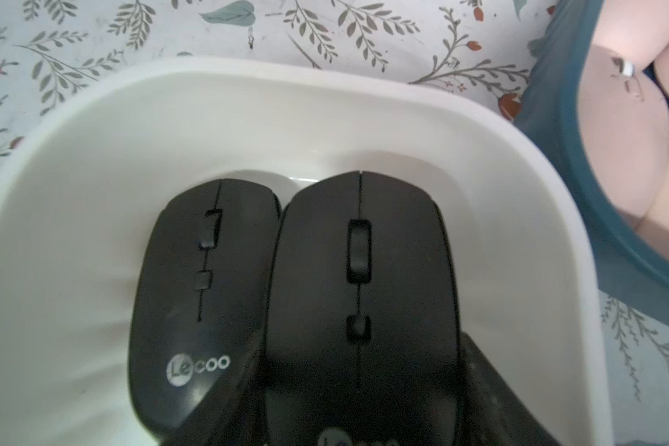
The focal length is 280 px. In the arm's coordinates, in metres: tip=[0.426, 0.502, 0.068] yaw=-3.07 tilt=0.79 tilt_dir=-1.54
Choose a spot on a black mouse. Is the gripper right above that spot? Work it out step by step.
Black mouse: pixel (361, 274)
Going straight down, the gripper lands at: (363, 351)
Gap right in the picture ≈ -0.001 m
Gap up in the picture ≈ 0.022 m
Picture right, in the arm's axes = (cos(yaw), sin(yaw)) = (cos(-3.07), sin(-3.07)) = (-0.997, -0.072)
Picture up, in the arm's axes = (-sin(yaw), cos(yaw)) = (0.072, -0.997)
Move = gap right × picture right + gap up × picture up = -0.001 × (-0.997, -0.072) + 0.022 × (0.072, -0.997) = (0.003, -0.022) m
Target = tip + move = (0.426, 0.502) + (0.003, -0.022) = (0.429, 0.480) m
Length of the move = √(0.003² + (-0.022)²) = 0.022 m
Lined up (within 0.02 m)? 0.022 ≥ 0.02, so no
